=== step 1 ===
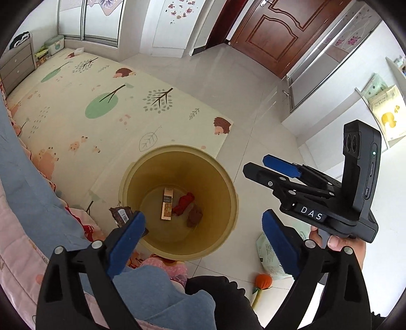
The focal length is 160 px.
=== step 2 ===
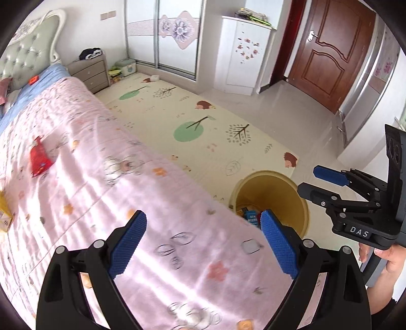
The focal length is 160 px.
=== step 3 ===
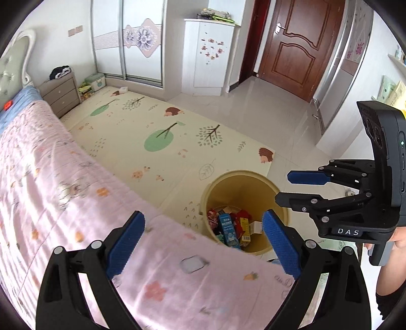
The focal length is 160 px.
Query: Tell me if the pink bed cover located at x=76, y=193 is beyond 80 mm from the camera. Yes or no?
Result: Yes.
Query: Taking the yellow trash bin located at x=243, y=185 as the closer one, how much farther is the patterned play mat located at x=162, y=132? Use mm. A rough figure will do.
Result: Roughly 417 mm.
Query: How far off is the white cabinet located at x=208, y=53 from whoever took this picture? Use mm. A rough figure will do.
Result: Roughly 1028 mm.
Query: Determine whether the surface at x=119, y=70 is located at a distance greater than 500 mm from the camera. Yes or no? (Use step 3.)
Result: Yes.
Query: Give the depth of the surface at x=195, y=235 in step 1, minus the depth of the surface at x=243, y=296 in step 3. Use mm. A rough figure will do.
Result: 395 mm.
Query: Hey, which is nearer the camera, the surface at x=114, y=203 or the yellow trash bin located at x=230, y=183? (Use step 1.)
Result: The yellow trash bin located at x=230, y=183.
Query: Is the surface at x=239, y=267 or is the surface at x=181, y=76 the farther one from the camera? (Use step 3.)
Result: The surface at x=181, y=76.
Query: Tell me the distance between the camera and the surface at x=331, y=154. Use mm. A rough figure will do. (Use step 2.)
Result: Roughly 1067 mm.
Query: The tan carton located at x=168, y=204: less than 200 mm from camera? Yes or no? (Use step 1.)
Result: No.
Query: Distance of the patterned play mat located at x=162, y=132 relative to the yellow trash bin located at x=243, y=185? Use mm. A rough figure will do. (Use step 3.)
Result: Roughly 666 mm.
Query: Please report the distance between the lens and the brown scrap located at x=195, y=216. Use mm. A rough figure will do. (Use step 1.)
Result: Roughly 553 mm.
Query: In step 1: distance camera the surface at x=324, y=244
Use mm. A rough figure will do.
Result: Roughly 127 mm.
